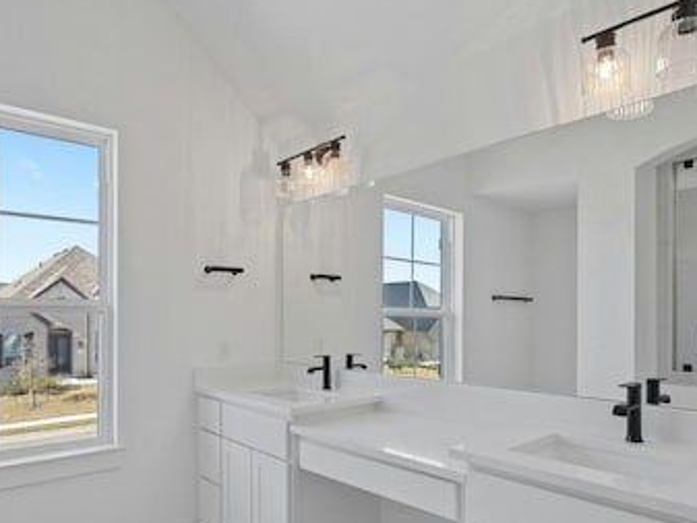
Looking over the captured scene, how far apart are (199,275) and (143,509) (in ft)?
4.28

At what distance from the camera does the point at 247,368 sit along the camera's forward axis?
3181 mm

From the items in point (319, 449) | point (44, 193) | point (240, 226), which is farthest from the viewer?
point (240, 226)

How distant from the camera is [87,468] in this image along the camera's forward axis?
2.56 m

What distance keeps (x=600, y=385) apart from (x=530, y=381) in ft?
0.89

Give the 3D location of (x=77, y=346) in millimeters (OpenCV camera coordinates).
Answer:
(-1397, 448, 2700)

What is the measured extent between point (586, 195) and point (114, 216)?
2234 mm

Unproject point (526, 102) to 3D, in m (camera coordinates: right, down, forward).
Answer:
(0.71, -0.62, 2.22)

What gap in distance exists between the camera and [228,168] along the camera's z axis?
10.6 ft

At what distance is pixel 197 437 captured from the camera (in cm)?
294

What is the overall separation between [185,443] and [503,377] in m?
1.81

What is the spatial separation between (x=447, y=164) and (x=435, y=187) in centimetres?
12

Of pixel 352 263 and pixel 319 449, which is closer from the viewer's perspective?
pixel 319 449

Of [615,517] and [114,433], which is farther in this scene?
[114,433]

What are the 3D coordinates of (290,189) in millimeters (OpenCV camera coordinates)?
(-347, -410, 3228)

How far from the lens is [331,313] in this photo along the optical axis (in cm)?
299

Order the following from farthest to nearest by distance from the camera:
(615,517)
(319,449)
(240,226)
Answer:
1. (240,226)
2. (319,449)
3. (615,517)

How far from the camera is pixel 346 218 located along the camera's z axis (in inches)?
116

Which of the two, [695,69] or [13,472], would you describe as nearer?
[695,69]

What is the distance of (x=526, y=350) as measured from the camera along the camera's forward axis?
2086 mm

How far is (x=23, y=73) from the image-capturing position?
2.58 metres

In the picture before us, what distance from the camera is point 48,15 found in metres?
2.68

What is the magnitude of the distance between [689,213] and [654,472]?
82 cm
